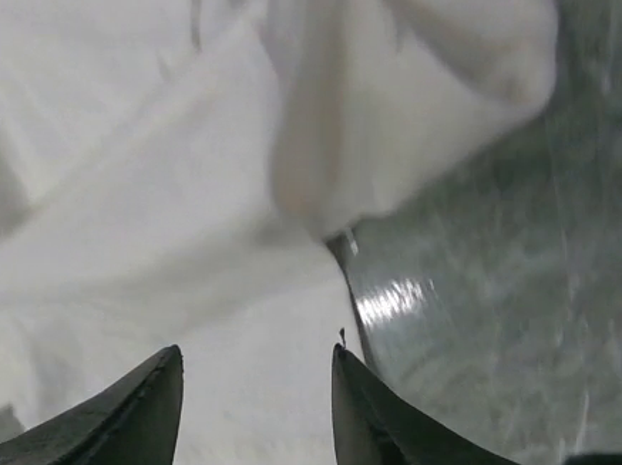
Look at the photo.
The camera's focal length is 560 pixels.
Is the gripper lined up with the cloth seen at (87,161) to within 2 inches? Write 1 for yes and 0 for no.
0
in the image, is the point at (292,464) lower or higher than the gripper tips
lower
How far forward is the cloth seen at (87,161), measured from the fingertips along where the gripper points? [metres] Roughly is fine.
0.11
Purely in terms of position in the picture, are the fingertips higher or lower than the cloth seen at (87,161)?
lower
